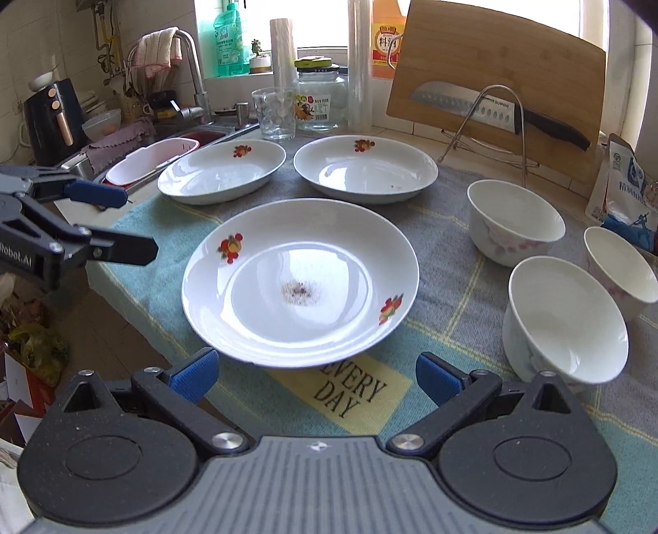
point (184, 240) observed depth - 308 mm
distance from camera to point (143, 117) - 864 mm
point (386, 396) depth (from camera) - 184 mm
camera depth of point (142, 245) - 150 mm
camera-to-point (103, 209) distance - 399 mm
